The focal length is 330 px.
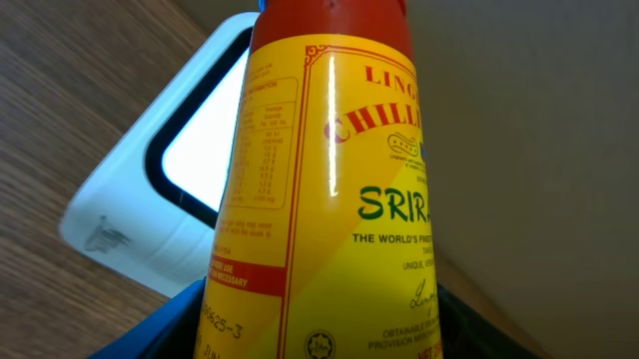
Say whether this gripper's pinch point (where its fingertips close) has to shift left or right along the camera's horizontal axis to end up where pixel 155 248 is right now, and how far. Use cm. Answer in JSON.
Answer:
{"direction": "left", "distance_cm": 5.9}

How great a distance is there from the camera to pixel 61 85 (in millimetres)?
162

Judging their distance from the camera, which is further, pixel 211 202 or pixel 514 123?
pixel 514 123

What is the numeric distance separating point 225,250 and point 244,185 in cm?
1.4

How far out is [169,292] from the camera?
0.13 meters

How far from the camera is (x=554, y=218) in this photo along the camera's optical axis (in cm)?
23.3

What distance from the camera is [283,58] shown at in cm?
7.5

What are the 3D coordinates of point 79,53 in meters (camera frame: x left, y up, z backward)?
(0.127, 0.067, -0.172)

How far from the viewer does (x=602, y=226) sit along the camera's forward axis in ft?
0.73

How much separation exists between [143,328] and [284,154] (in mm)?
46

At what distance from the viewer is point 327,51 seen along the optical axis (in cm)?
7.3

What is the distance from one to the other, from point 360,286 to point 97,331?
5.70 inches

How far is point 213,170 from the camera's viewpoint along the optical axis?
0.13m

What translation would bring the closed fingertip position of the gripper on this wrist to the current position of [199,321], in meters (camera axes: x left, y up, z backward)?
(0.028, 0.001, 0.018)

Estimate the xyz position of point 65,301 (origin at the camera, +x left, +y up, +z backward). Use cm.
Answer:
(11.1, -5.4, -14.1)

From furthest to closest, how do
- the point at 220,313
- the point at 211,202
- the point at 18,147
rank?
the point at 18,147
the point at 211,202
the point at 220,313

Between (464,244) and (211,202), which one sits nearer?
(211,202)

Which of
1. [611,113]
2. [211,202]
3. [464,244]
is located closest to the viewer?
[211,202]

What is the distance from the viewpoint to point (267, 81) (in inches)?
2.98

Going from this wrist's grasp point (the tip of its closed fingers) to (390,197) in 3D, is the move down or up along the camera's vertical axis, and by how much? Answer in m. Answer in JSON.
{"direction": "up", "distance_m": 0.031}

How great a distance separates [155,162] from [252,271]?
2.94 inches

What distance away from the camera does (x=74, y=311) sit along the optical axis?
142 millimetres

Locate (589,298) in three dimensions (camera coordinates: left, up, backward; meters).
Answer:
(-0.244, -0.108, -0.286)

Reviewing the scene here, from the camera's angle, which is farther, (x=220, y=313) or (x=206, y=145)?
(x=206, y=145)

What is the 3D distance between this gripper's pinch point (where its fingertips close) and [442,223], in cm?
22.2

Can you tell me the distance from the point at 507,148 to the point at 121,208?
0.21m

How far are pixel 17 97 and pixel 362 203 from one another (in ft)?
0.58
